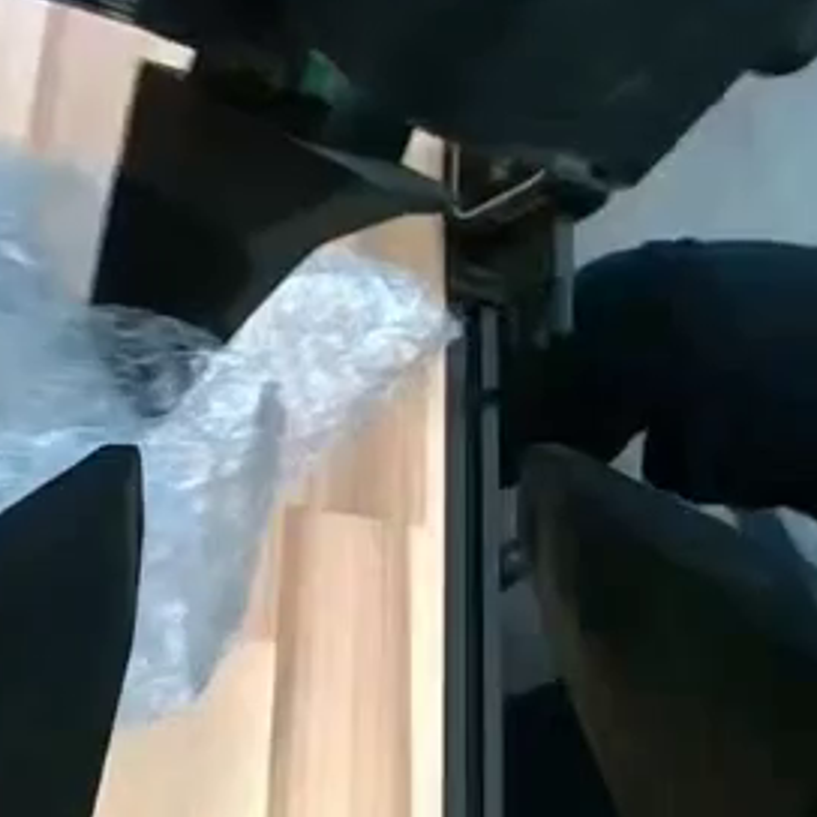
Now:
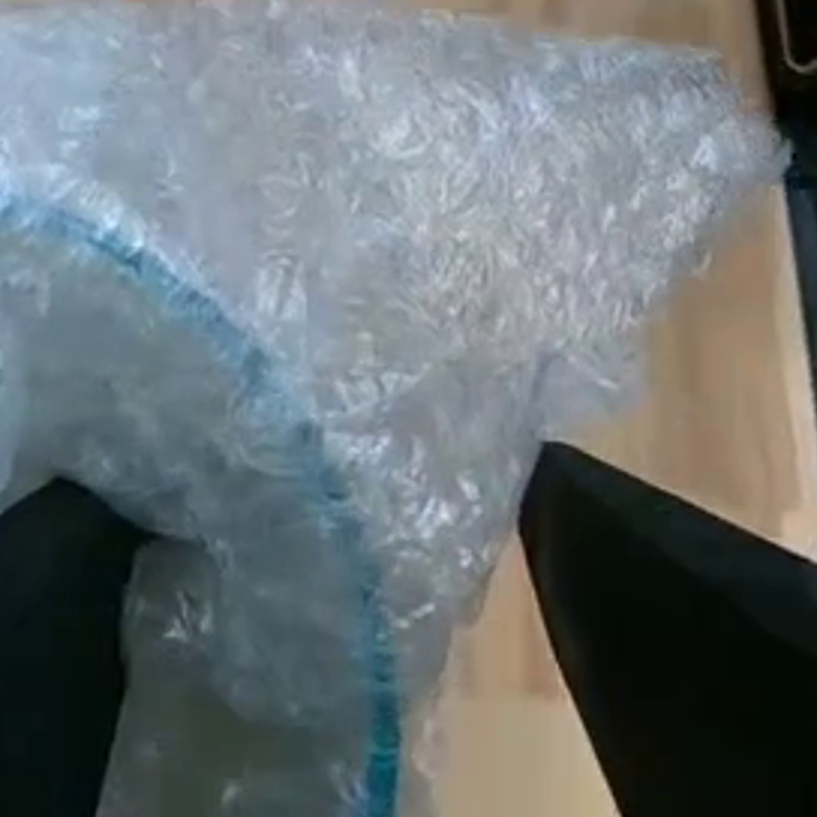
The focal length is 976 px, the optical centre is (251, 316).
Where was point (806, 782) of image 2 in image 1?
on the gripper
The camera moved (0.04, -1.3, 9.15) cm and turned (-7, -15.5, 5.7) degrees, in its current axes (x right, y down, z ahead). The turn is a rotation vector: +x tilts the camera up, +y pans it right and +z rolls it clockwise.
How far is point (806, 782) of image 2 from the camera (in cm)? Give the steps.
In image 1: it moves with the camera, so can't triangulate
Depth by eye: about 6.1 cm
